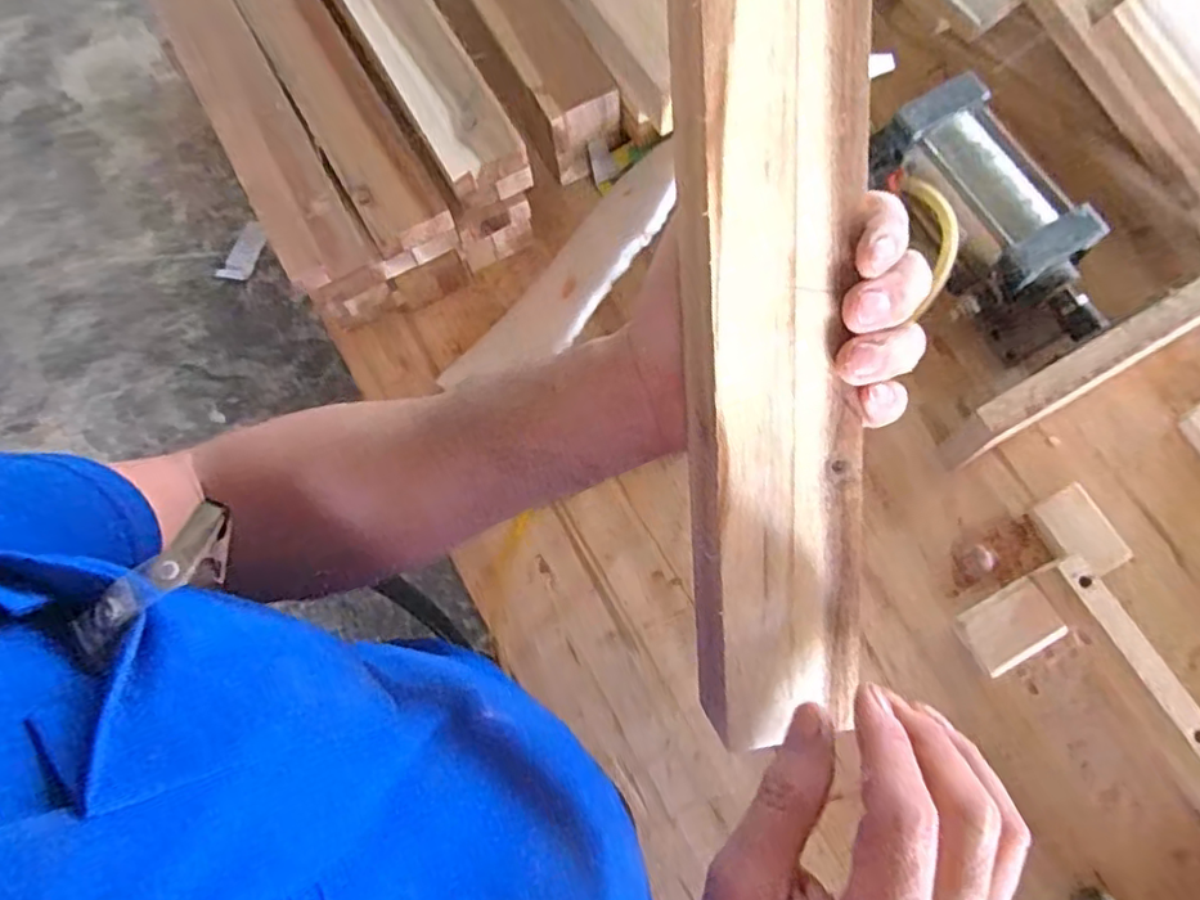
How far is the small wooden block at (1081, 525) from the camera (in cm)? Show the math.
Opposite edges: (1050, 496), (1110, 574)
Physical size ≈ 7.5 cm
Apparent size = √((1110 − 1050)² + (574 − 496)²) = 98 px
Focal length ≈ 740 px
Distance = focal length × physical size / apparent size = 740 × 7.5 / 98 = 56.6 cm
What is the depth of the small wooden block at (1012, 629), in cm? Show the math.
Opposite edges: (967, 651), (1052, 602)
Physical size ≈ 7.4 cm
Apparent size = √((1052 − 967)² + (651 − 602)²) = 98 px
Distance = focal length × physical size / apparent size = 740 × 7.4 / 98 = 55.9 cm
